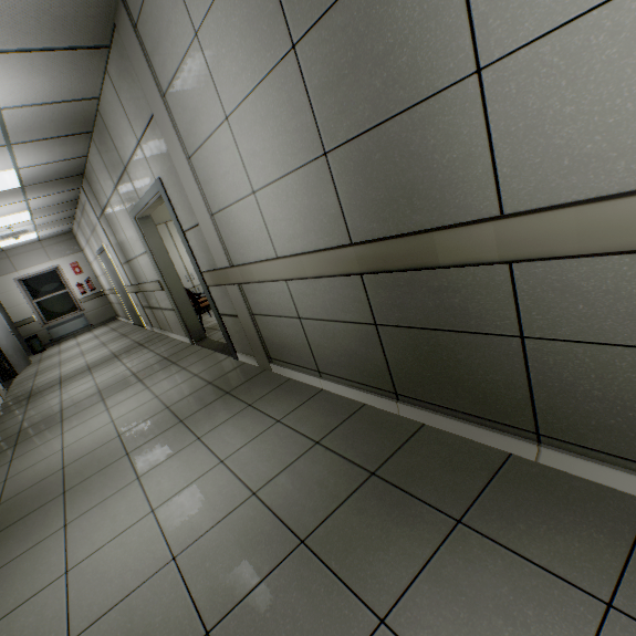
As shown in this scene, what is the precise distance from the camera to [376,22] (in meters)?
1.38

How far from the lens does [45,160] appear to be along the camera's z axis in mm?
5175

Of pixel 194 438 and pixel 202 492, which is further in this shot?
pixel 194 438

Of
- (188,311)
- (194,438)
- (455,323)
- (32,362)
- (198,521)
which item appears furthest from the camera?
(32,362)

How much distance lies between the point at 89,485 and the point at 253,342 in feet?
6.01

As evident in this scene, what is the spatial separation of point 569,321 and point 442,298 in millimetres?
502

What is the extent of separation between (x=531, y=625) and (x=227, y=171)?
2.90 m

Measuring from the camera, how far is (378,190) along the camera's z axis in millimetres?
1701

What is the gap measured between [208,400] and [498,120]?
10.4ft

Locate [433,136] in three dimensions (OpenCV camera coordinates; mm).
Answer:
(441, -698, 1404)

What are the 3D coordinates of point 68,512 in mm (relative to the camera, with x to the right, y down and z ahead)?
(-1789, 1393, 2426)

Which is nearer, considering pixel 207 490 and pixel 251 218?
pixel 207 490

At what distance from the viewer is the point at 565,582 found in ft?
3.90

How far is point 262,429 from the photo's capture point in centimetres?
265

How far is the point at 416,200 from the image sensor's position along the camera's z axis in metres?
1.57

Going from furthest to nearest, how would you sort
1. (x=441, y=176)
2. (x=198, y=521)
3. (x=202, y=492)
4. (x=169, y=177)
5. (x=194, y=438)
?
1. (x=169, y=177)
2. (x=194, y=438)
3. (x=202, y=492)
4. (x=198, y=521)
5. (x=441, y=176)

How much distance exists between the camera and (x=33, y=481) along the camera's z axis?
303 cm

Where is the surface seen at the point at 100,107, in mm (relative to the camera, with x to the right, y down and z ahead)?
(-2612, -2507, 4206)

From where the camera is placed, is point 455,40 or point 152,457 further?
point 152,457

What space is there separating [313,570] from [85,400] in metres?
4.58

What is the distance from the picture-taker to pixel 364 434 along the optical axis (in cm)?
223

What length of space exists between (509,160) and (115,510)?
2901 mm

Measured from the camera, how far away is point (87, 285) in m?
12.2
